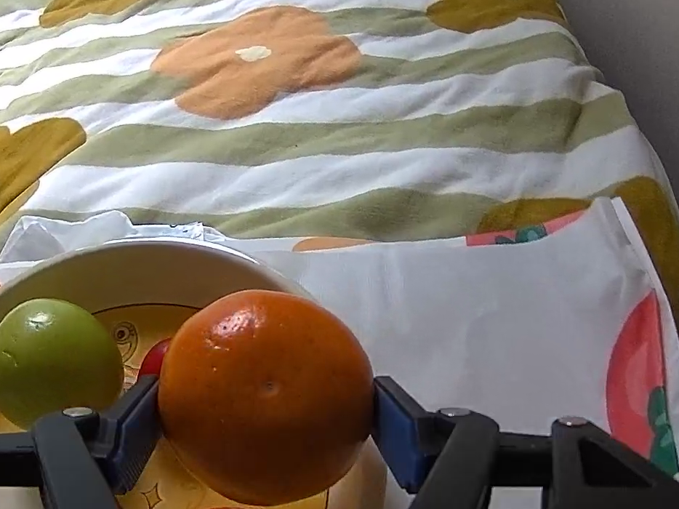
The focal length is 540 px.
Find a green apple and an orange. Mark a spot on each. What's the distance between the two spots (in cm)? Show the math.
Green apple: pixel (51, 357), depth: about 19.2 cm
Orange: pixel (264, 383), depth: about 11.8 cm
Offset across the image: about 8.1 cm
Depth offset = 19.2 - 11.8 = 7.4 cm
Total distance = sqrt(offset across the image^2 + depth offset^2) = sqrt(8.1^2 + 7.4^2) = 11.0 cm
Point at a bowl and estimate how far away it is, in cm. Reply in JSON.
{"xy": [144, 285], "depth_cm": 24.7}
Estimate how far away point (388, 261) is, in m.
0.26
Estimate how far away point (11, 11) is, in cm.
101.7
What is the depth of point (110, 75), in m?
0.75
